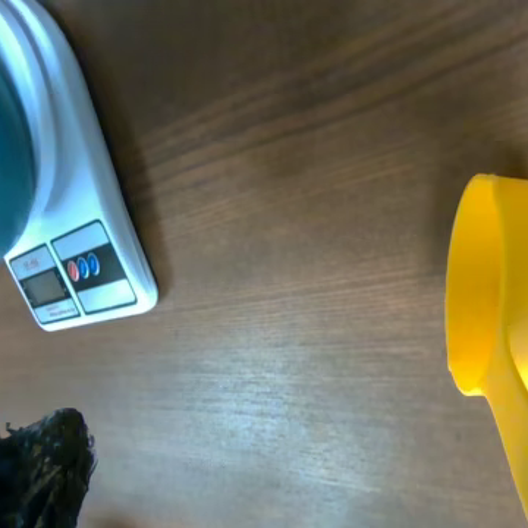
Input: what is distance of the yellow plastic scoop to the camera
A: 49.1 cm
B: 99.6 cm
C: 24.2 cm
D: 12.0 cm
Output: D
Input: How far apart are the fingertips and the scale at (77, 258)?
A: 27.1 cm
B: 18.4 cm
Output: A
Input: I'd like to know the vertical offset, gripper frame, from my fingers' line to the yellow plastic scoop.
A: 2.3 cm down
B: 2.3 cm up
Output: B
Input: How far should the hand move laterally to line up with the yellow plastic scoop?
A: 5.2 cm to the right
B: 5.2 cm to the left
Output: A
